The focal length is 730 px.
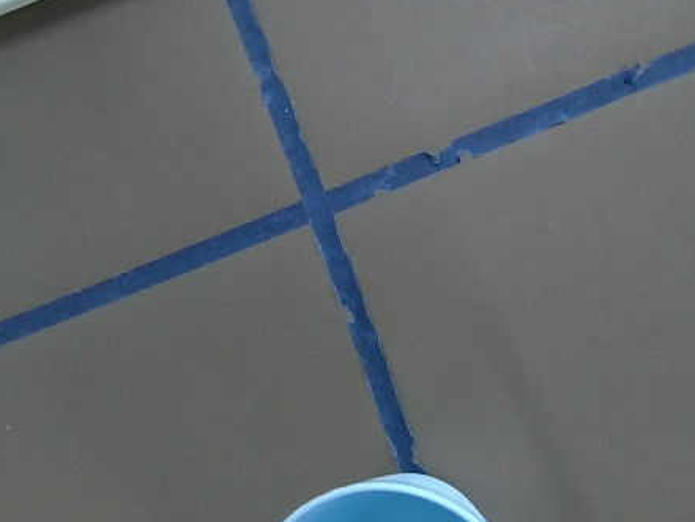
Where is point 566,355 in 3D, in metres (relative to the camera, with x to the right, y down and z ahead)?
(0.080, 0.034, 0.265)

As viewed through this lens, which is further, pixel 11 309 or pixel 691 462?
pixel 11 309

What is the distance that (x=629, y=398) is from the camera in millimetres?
260

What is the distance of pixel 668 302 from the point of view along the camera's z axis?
0.860 ft

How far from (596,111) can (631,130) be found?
14mm

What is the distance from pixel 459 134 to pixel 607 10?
7.4 cm

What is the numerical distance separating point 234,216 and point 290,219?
24mm

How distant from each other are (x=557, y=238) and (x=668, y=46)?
84mm

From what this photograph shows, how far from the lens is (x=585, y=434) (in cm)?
26.1

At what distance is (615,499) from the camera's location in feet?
0.842

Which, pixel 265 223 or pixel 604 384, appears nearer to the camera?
pixel 604 384

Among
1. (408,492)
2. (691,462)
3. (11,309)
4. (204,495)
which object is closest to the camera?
(408,492)

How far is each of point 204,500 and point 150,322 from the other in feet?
0.238

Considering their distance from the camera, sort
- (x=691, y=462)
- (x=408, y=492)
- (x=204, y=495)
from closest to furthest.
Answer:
(x=408, y=492)
(x=691, y=462)
(x=204, y=495)

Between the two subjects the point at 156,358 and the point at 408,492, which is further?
the point at 156,358

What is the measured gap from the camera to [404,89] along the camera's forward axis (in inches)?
11.35

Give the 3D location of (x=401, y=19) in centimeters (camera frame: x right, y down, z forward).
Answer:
(2.2, -9.7, 29.2)

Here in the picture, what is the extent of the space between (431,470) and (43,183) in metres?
0.198

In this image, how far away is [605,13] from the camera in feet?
0.914

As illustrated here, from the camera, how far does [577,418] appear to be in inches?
10.32

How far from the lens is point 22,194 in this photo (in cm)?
30.9

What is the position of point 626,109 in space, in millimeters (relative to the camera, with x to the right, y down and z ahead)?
(105, -57, 273)

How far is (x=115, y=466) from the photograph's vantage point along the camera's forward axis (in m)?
0.288
